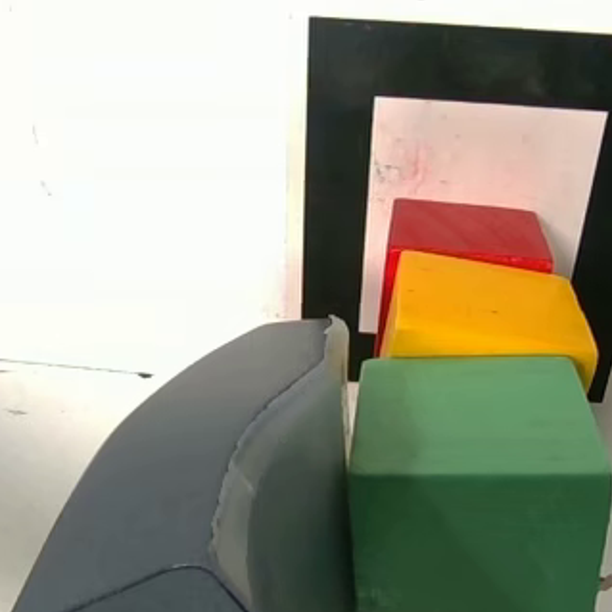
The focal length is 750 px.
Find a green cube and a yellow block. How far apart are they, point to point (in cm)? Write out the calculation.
Green cube: at (478, 470), depth ≈ 11.5 cm
Yellow block: at (457, 307), depth ≈ 15.5 cm
Offset across the image ≈ 3.0 cm
Depth offset = 15.5 - 11.5 = 4.0 cm
Total distance = √(offset across the image² + depth offset²) = √(3.0² + 4.0²) = 5.0 cm
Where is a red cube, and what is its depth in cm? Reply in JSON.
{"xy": [461, 231], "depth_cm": 19.3}
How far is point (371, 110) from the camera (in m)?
0.200
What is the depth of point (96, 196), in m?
0.220
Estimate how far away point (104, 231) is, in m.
0.225
